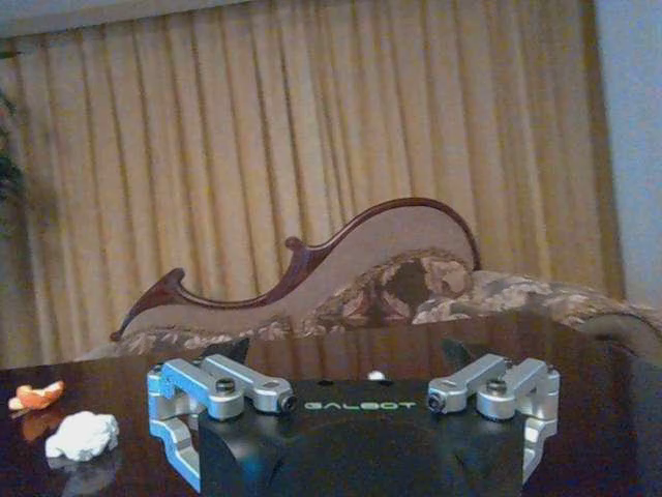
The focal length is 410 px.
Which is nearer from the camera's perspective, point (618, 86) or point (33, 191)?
point (618, 86)

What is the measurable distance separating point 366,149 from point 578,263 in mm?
1368

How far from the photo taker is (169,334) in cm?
160.9

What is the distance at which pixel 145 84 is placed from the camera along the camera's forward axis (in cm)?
232.9

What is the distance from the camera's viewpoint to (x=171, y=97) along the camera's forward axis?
7.623 feet

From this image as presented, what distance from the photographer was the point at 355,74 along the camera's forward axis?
229.9 cm

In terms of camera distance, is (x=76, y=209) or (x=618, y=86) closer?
(x=618, y=86)

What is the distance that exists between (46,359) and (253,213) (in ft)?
4.904

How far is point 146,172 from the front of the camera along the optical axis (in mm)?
2349

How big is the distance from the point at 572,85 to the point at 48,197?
3.087m

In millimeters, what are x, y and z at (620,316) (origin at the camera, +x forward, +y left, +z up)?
(900, -657, -146)

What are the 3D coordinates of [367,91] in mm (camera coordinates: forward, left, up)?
(2300, -233, 909)

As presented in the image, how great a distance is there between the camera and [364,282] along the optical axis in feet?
5.083

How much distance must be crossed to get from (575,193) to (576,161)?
180 millimetres

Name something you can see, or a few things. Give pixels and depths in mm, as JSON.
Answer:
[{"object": "white scrap", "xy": [83, 436], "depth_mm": 336}]

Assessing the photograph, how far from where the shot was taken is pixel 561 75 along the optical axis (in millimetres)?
2249

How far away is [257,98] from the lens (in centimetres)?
229.8

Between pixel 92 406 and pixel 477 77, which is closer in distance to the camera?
pixel 92 406
